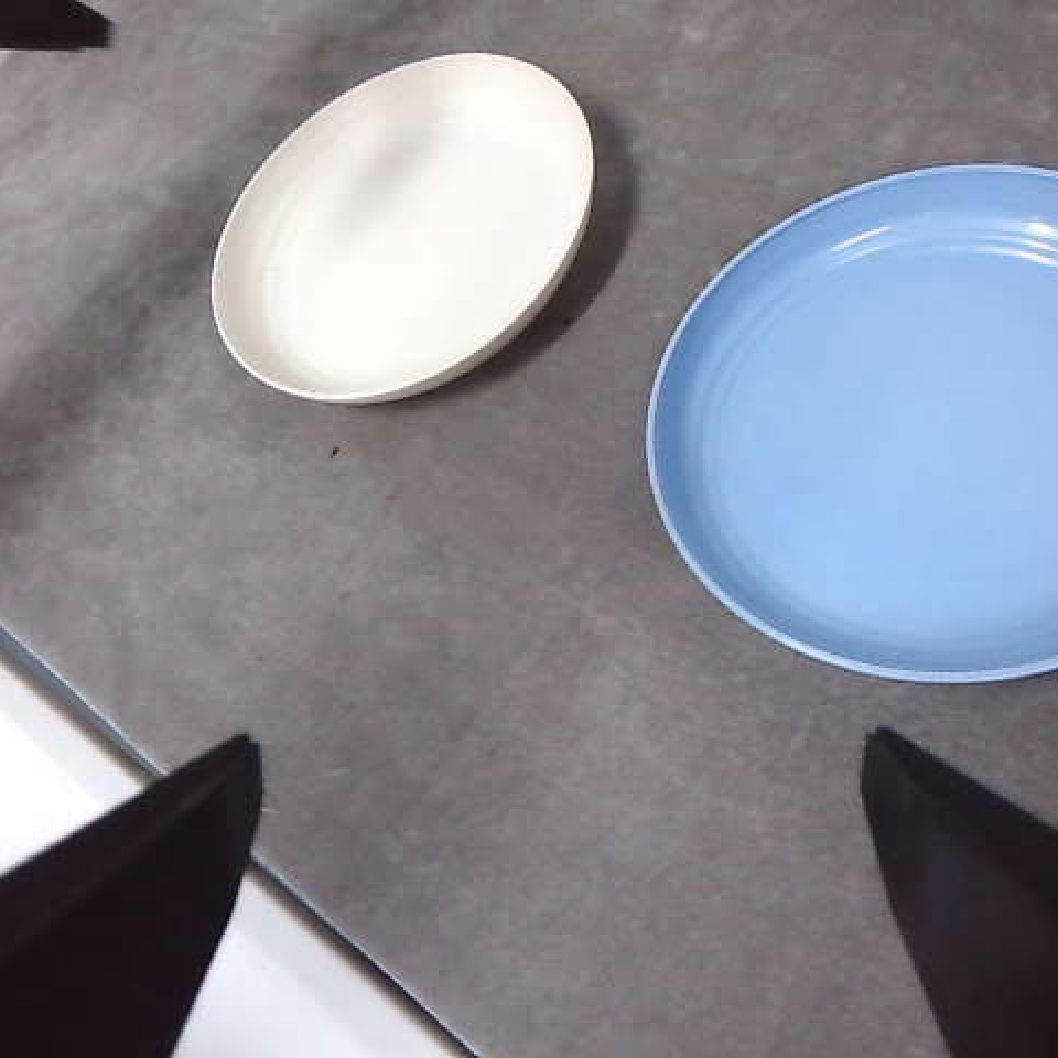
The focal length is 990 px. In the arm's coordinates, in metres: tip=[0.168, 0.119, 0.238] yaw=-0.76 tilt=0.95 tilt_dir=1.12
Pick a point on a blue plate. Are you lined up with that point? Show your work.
Blue plate: at (948, 417)
Spot straight below the gripper: (836, 965)
Gap right in the picture ~ 0.063 m
Gap up in the picture ~ 0.176 m
Picture right, in the arm's axes = (cos(yaw), sin(yaw)) = (cos(-0.76), sin(-0.76)) = (0.725, -0.689)
Picture up, in the arm's axes = (-sin(yaw), cos(yaw)) = (0.689, 0.725)
Move = gap right * picture right + gap up * picture up = 0.063 * (0.725, -0.689) + 0.176 * (0.689, 0.725) = (0.167, 0.084) m
Target = tip + move = (0.168, 0.119) + (0.167, 0.084) = (0.335, 0.203) m
Distance to move = sqrt(0.167**2 + 0.084**2) = 0.187 m
Lined up (within 0.02 m)? 0.187 >= 0.02, so no
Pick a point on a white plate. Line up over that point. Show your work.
White plate: at (404, 232)
Spot straight below the gripper: (836, 965)
Gap right in the picture ~ -0.165 m
Gap up in the picture ~ 0.338 m
Picture right, in the arm's axes = (cos(yaw), sin(yaw)) = (cos(-0.76), sin(-0.76)) = (0.725, -0.689)
Picture up, in the arm's axes = (-sin(yaw), cos(yaw)) = (0.689, 0.725)
Move = gap right * picture right + gap up * picture up = -0.165 * (0.725, -0.689) + 0.338 * (0.689, 0.725) = (0.113, 0.359) m
Target = tip + move = (0.168, 0.119) + (0.113, 0.359) = (0.281, 0.478) m
Distance to move = sqrt(0.113**2 + 0.359**2) = 0.376 m
Lined up already (within 0.02 m)? 0.376 >= 0.02, so no
